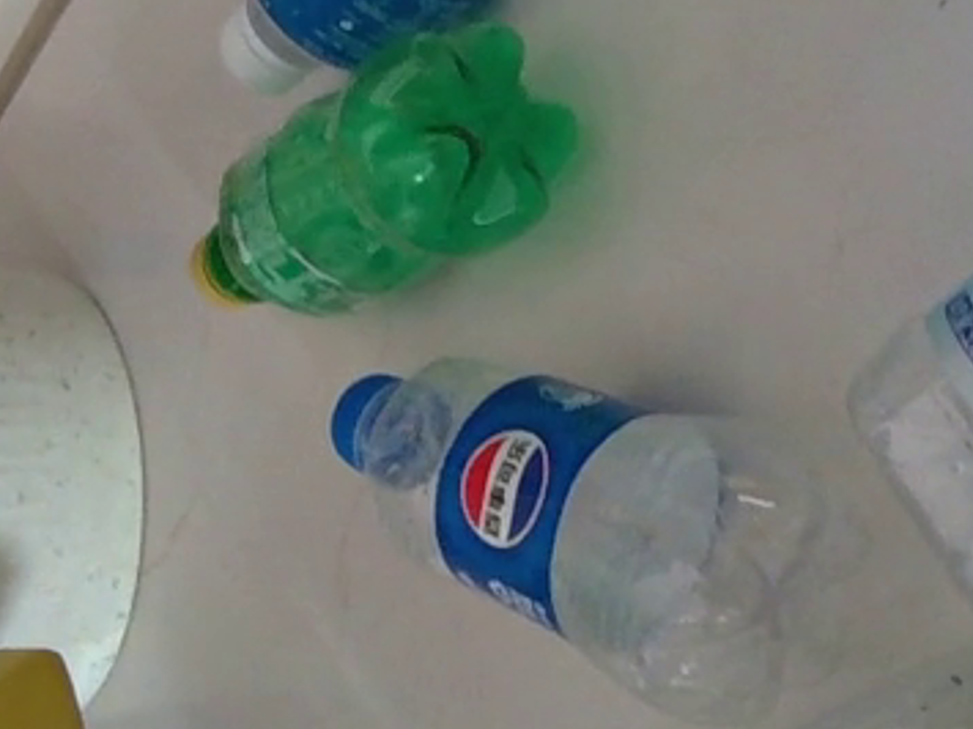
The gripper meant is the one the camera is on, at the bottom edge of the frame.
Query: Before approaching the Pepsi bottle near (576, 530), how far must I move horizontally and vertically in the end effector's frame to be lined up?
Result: left: 6 mm, down: 67 mm
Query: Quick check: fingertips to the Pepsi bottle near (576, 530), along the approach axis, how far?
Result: 112 mm
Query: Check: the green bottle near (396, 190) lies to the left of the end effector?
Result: yep
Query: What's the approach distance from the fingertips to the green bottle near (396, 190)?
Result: 188 mm
